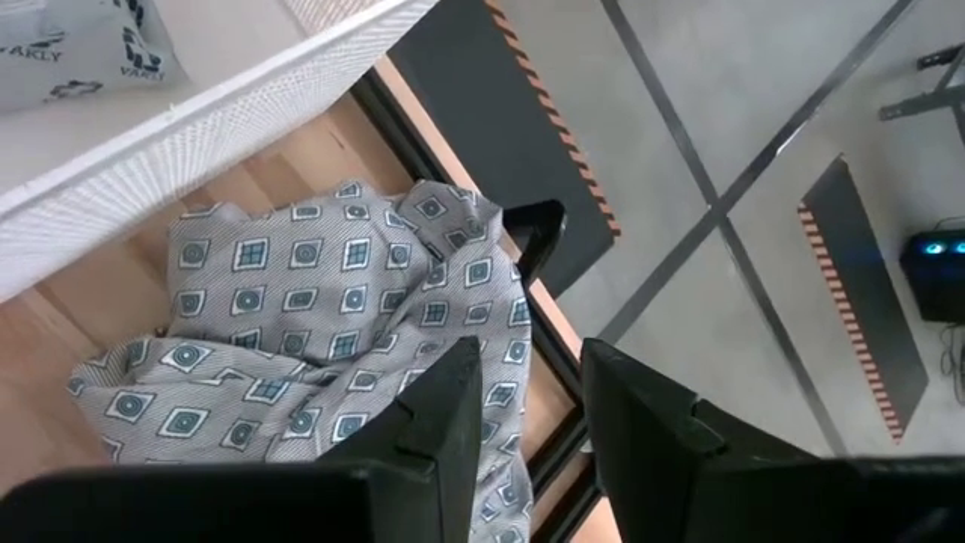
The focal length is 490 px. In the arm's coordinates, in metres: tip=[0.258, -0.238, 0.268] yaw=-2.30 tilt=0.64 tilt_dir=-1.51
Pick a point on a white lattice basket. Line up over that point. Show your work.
White lattice basket: pixel (106, 156)
Spot straight below the gripper: (345, 326)
Offset right in the image ≈ -0.091 m
Offset up in the image ≈ 0.048 m
Image right, in the arm's axes = (cos(yaw), sin(yaw)) = (cos(-2.30), sin(-2.30)) = (-0.666, -0.746)
Image up, in the arm's axes = (-sin(yaw), cos(yaw)) = (0.746, -0.666)
Move = offset right × image right + offset up × image up = -0.091 × (-0.666, -0.746) + 0.048 × (0.746, -0.666) = (0.096, 0.036) m
Goal = tip + move = (0.258, -0.238) + (0.096, 0.036) = (0.354, -0.202) m
Distance to move = √(0.096² + 0.036²) = 0.103 m
Already lined up (within 0.02 m)? 0.103 ≥ 0.02, so no
